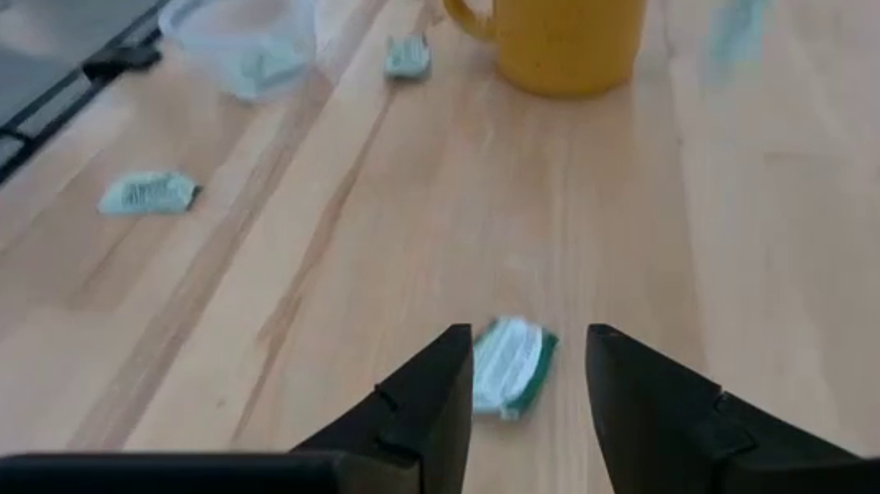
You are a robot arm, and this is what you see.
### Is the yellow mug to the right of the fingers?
yes

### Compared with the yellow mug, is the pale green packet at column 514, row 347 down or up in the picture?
down

